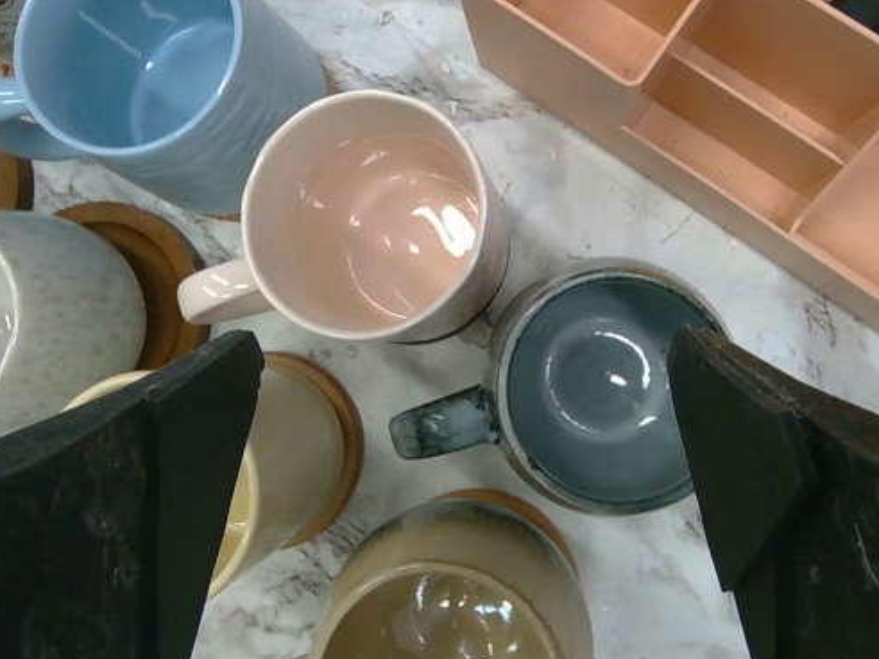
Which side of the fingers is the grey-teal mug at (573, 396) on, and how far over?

Best guess: 3.5 centimetres right.

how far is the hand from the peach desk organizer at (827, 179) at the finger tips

That's about 18.9 centimetres.

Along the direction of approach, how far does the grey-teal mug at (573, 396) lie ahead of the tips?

It's 4.0 centimetres.

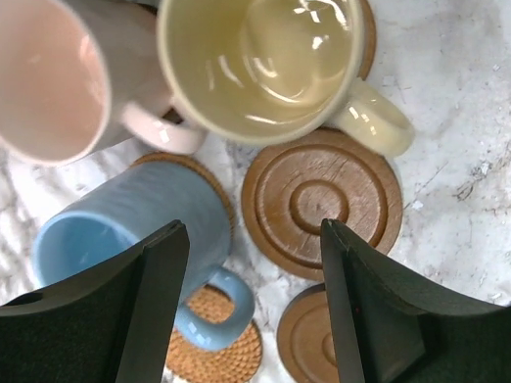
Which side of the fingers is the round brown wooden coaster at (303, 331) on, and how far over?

Best guess: 3.2 centimetres right.

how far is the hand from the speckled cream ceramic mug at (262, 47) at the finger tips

That's about 13.3 centimetres.

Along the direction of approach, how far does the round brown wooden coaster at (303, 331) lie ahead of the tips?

It's 1.8 centimetres.

